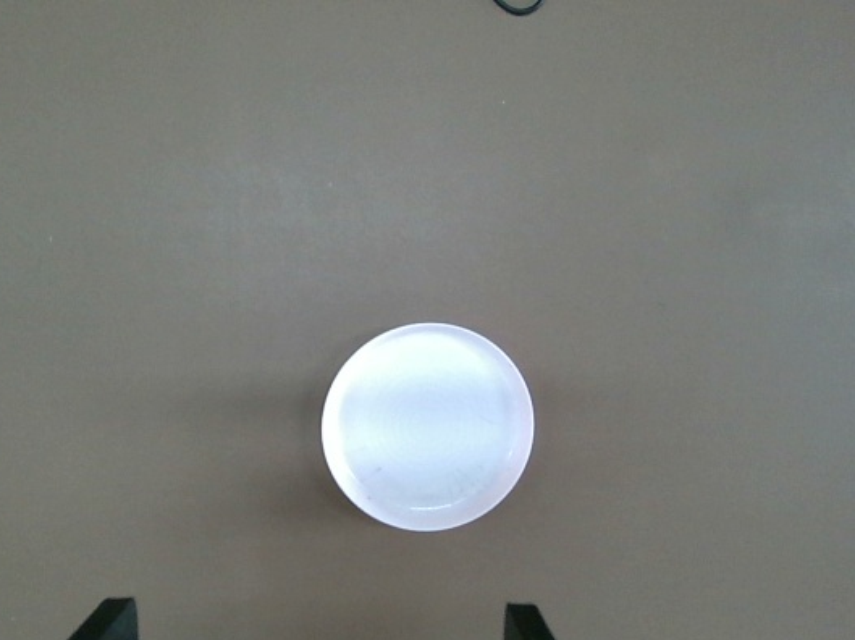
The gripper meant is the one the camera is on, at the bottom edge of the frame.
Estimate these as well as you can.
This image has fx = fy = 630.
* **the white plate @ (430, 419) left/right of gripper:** right
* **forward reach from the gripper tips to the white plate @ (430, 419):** 39.8 centimetres
